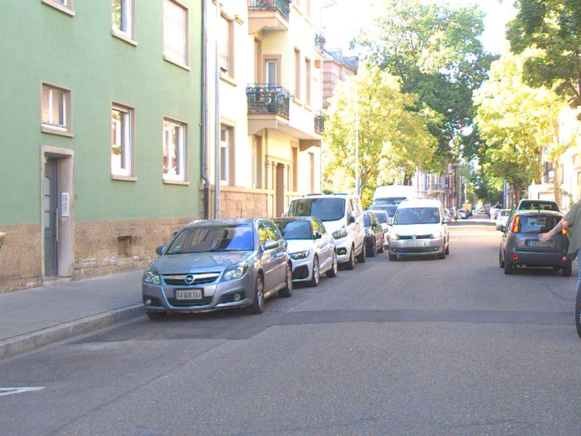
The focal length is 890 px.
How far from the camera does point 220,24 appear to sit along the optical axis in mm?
27475

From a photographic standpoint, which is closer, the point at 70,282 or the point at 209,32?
the point at 70,282

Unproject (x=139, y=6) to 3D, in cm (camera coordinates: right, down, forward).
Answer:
(-350, -470, 2128)

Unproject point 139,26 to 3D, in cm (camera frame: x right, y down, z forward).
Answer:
(-350, -424, 2126)

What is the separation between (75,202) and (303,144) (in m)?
22.1

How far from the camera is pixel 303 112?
35.1m

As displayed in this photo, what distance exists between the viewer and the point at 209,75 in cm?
2626

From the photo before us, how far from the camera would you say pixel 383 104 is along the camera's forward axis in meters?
61.2

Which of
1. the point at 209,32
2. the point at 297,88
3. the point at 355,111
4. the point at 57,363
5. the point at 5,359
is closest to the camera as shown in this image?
the point at 57,363

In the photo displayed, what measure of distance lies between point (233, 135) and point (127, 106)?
28.6ft

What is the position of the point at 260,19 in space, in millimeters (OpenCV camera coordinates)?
(-1007, -6504, 30809)

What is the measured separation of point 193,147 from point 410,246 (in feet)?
23.3

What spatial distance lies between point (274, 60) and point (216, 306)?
21018 mm

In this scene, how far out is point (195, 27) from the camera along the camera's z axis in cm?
2546

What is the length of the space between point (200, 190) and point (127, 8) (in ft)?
20.3

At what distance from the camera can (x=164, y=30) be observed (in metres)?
23.0

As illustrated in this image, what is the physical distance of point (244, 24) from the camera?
30.1 meters

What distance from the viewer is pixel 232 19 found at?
29.0 meters

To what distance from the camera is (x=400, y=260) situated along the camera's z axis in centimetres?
2665

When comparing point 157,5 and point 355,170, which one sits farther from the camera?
point 355,170

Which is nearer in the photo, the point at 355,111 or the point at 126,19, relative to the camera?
the point at 126,19

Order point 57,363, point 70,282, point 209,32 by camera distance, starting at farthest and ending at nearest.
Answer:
point 209,32 → point 70,282 → point 57,363

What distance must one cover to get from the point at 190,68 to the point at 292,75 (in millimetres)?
8706
